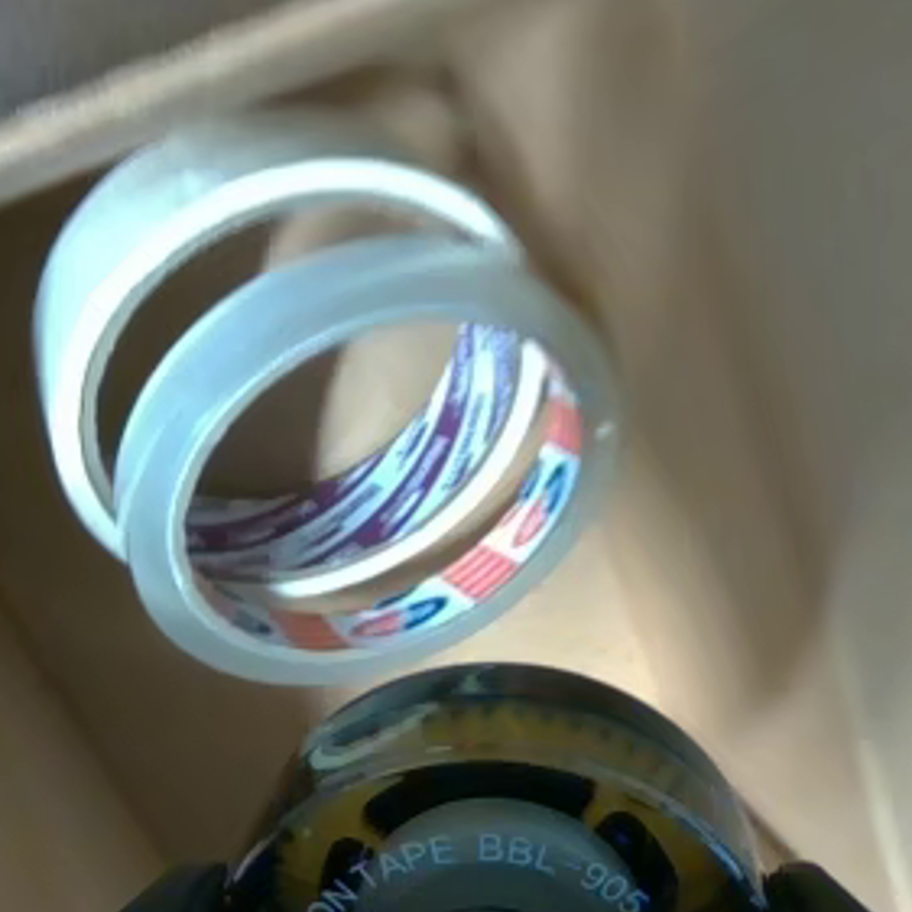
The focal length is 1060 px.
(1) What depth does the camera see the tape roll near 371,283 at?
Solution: Approx. 0.165 meters
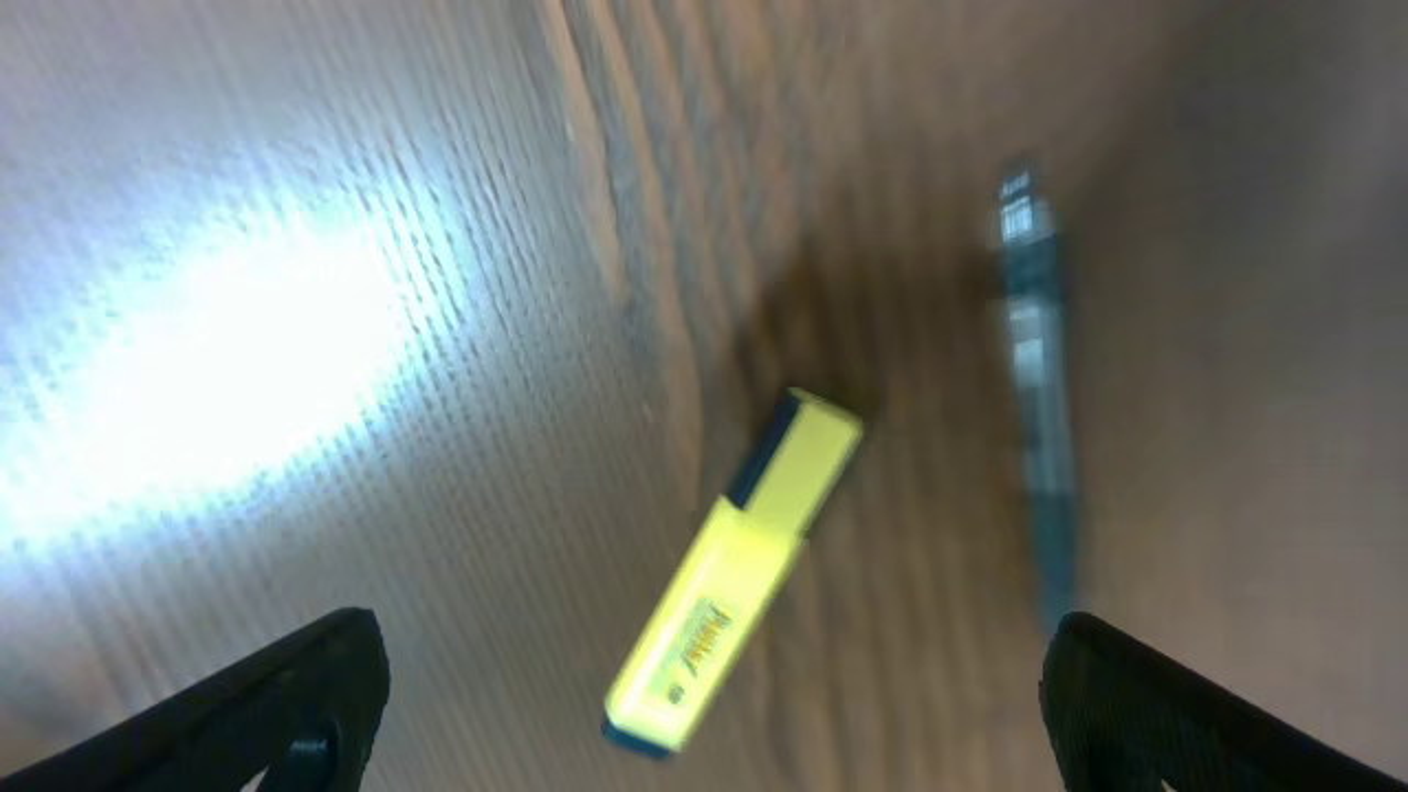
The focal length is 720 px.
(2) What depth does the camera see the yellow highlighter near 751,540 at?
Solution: Approx. 0.192 meters
